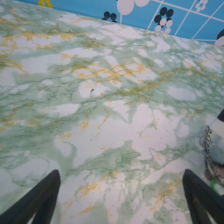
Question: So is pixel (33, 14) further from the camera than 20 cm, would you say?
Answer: Yes.

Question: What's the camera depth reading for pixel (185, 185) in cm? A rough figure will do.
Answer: Its depth is about 9 cm.

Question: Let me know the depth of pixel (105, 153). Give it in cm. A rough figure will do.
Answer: 22 cm.

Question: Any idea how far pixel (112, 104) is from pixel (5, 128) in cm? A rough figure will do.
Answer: About 18 cm apart.

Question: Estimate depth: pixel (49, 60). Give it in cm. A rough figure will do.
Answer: Close to 27 cm.

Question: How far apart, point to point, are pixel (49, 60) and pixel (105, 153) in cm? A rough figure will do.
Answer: Looks like 22 cm.

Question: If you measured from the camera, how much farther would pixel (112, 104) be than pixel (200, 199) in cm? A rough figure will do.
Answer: It's 18 cm deeper.

